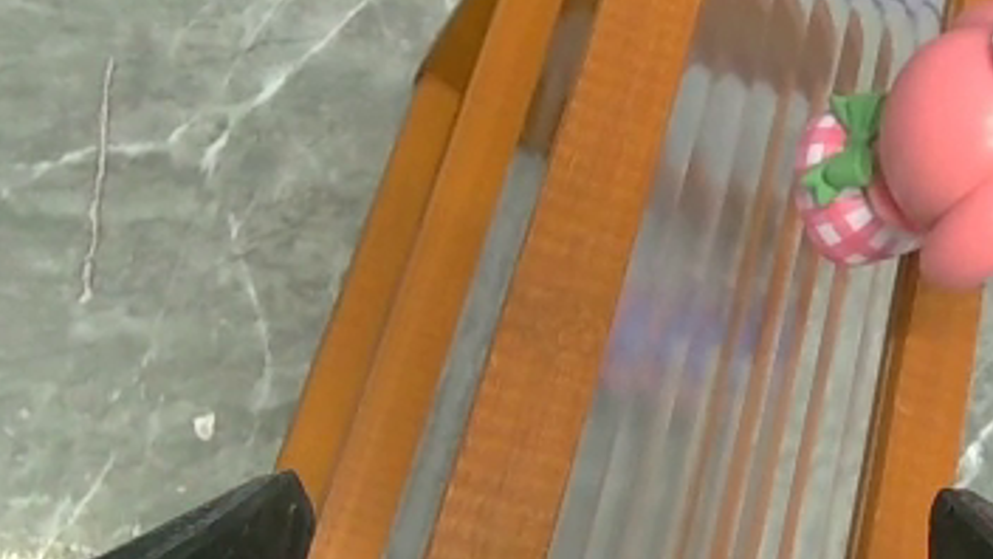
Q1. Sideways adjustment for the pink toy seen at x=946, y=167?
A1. Right: 5.8 centimeters

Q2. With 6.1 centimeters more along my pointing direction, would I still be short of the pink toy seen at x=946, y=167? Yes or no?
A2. Yes

